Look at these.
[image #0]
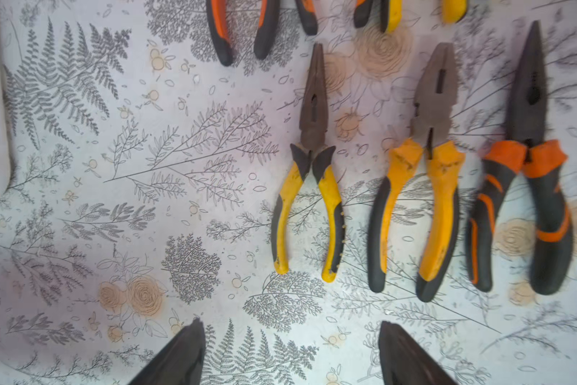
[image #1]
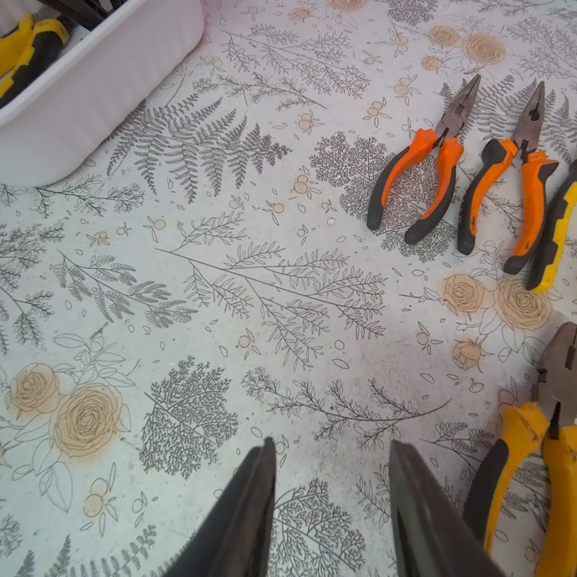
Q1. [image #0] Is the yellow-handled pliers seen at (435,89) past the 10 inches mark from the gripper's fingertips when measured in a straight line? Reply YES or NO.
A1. NO

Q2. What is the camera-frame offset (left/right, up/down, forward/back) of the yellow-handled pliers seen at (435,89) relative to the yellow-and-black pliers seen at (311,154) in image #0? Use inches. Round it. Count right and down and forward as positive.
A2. (+3, -1, -1)

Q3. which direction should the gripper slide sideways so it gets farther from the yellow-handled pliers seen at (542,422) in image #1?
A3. left

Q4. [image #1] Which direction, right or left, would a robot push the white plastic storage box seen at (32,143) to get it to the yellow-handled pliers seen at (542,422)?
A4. right

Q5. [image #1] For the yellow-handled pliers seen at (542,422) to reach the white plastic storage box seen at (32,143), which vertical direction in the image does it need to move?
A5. up

